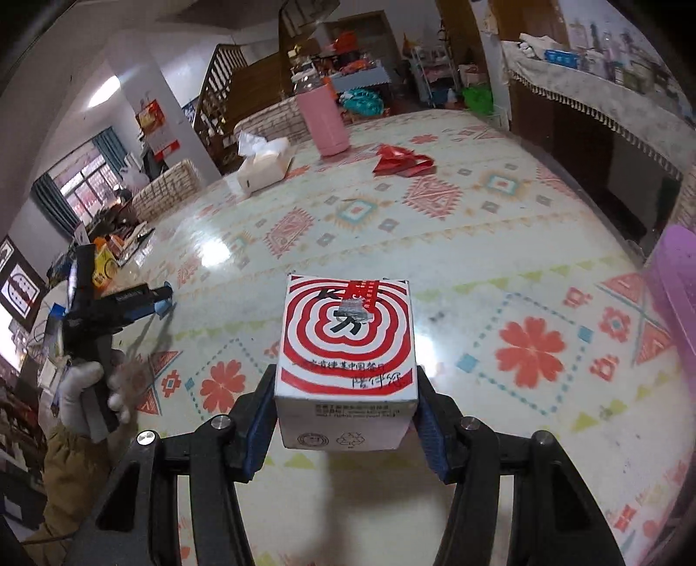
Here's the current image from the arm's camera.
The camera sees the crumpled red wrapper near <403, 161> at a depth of 33.5 centimeters.
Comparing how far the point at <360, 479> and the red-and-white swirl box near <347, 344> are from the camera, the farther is the point at <360, 479>.
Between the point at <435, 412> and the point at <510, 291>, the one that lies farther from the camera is the point at <510, 291>.
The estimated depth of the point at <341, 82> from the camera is 207.9 centimeters.
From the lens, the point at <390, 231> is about 26.6 centimeters away.
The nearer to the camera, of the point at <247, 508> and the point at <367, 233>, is the point at <247, 508>.
